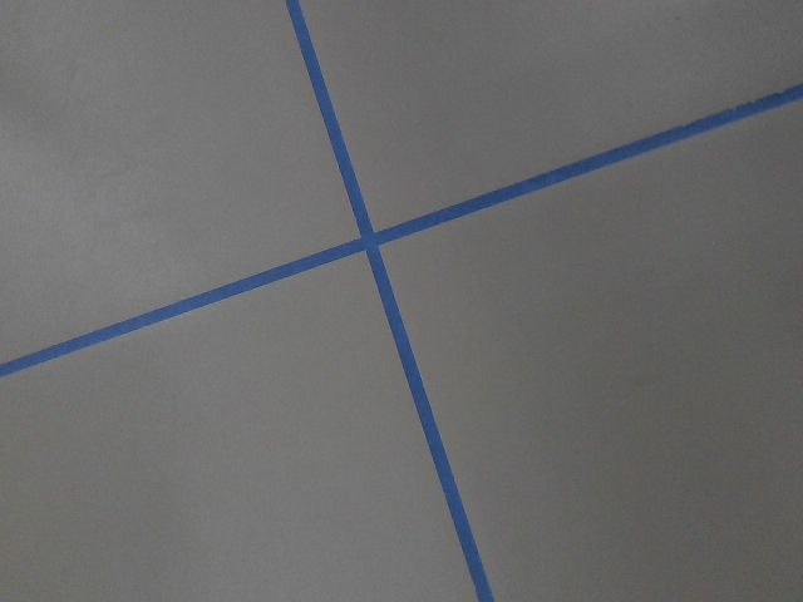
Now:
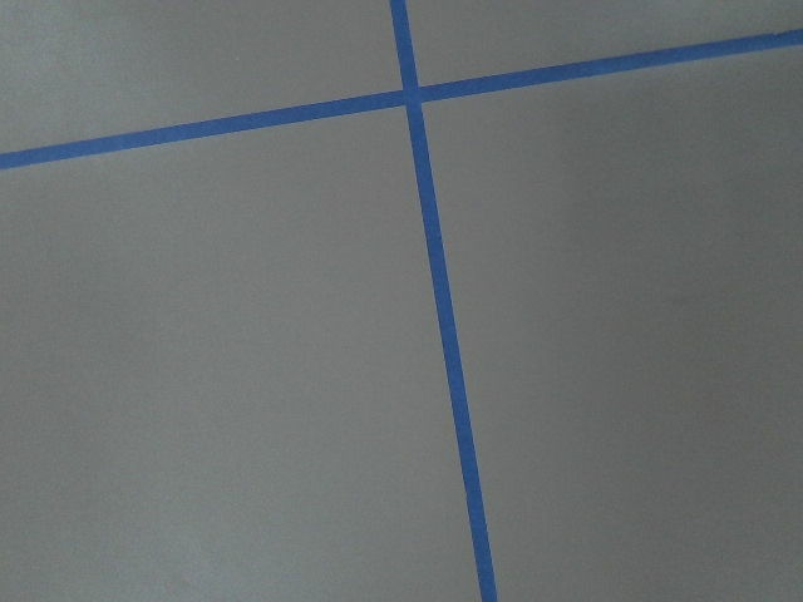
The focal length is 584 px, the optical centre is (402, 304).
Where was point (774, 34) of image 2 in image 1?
[683, 126]
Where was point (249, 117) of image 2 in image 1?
[239, 282]
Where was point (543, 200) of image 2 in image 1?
[498, 310]
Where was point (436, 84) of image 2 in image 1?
[388, 228]
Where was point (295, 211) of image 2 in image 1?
[287, 355]
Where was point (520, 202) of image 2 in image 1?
[477, 316]
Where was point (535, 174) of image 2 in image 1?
[486, 290]
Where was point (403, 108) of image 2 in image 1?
[363, 253]
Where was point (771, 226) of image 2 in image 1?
[715, 299]
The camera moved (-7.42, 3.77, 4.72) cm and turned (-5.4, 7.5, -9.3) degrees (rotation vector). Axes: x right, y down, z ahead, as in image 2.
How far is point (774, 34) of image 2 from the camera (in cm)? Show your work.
Same point in image 1: (683, 126)
Lens distortion: small
Without the rotation = (683, 126) rotated by (5.4, -7.5, 9.3) degrees = (629, 117)
Disparity in x = 629 - 774 = -145 px
Pixels from centre = 629 - 402 = 227 px
Depth = (focal length * move right - pixels from centre * move ahead) / disparity = (584 * (-7.42) - 227 * 4.72) / (-145) = (-4333.28 - 1071.44) / (-145) = -5404.72 / (-145) = 37.3 cm
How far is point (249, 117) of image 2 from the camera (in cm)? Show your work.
Same point in image 1: (239, 282)
Lens distortion: small
Without the rotation = (239, 282) rotated by (5.4, -7.5, 9.3) degrees = (162, 190)
Disparity in x = 162 - 249 = -87 px
Pixels from centre = 162 - 402 = -240 px
Depth = (focal length * move right - pixels from centre * move ahead) / disparity = (584 * (-7.42) - (-240) * 4.72) / (-87) = (-4333.28 - (-1132.8)) / (-87) = -3200.48 / (-87) = 36.8 cm
